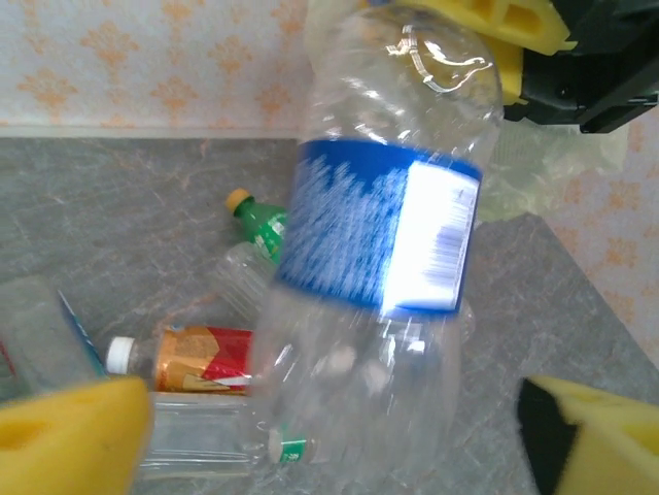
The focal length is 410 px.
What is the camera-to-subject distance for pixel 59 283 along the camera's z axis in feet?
1.276

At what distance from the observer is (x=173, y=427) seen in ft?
0.965

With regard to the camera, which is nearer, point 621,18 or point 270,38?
point 621,18

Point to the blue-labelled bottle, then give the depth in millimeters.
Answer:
[381, 237], 98 millimeters

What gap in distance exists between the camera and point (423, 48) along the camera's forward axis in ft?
0.346

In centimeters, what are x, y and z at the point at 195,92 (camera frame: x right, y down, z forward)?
(-17.8, -21.4, 55.4)

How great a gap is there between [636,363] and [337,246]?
0.674 meters

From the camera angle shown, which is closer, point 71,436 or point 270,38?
point 71,436

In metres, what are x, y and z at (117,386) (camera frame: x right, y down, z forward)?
(-0.044, 0.029, 0.085)

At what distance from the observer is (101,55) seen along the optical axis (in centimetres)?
47.4

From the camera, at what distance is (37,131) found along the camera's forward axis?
1.624 feet

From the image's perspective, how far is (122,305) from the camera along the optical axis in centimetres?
39.5

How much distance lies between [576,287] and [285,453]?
0.538 meters

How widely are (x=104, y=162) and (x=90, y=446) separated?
0.492 m

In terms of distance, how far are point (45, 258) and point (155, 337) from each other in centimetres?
15.5

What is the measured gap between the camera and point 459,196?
10.3cm

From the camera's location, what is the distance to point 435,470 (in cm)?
39.7

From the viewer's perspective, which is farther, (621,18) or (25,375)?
(25,375)
